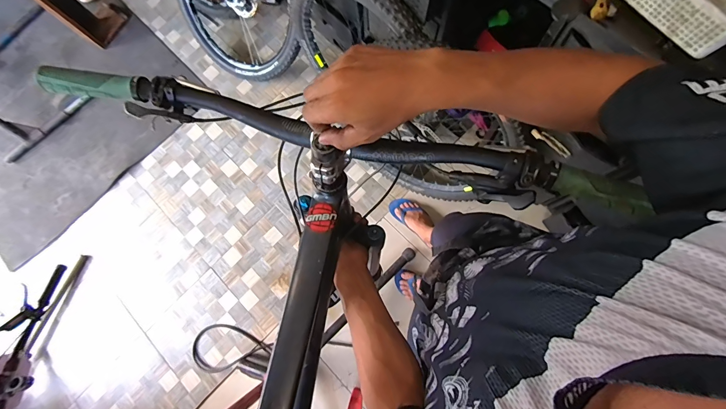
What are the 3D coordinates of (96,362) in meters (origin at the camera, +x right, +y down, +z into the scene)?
(-1.141, 0.676, 1.458)

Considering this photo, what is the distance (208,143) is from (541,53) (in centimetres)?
161.1

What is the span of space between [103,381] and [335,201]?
63.22 inches

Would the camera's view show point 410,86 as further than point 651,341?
Yes

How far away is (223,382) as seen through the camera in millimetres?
1404

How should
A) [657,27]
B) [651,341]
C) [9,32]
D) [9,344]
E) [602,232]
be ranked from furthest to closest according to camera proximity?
[9,32] > [9,344] > [657,27] > [602,232] > [651,341]

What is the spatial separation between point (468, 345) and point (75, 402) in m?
1.856

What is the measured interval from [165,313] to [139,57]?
4.185 feet

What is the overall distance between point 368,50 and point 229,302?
1.404m

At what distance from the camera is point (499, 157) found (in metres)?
0.392

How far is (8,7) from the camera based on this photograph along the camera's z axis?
1.876 metres

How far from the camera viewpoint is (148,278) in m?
1.520

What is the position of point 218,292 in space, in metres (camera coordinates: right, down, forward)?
(-0.634, 0.383, 1.491)

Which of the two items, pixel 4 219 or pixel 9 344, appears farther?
pixel 4 219

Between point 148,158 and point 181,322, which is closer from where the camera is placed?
point 181,322

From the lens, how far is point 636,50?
25.17 inches

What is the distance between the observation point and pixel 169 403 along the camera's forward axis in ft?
4.640

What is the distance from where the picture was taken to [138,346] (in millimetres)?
1468

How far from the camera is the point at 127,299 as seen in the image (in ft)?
4.943

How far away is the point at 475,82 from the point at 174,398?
5.568ft

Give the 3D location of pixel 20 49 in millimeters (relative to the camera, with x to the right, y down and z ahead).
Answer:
(-1834, -828, 1823)

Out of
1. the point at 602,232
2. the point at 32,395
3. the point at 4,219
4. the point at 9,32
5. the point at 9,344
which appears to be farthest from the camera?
the point at 9,32

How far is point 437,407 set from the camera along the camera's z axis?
1.118 ft
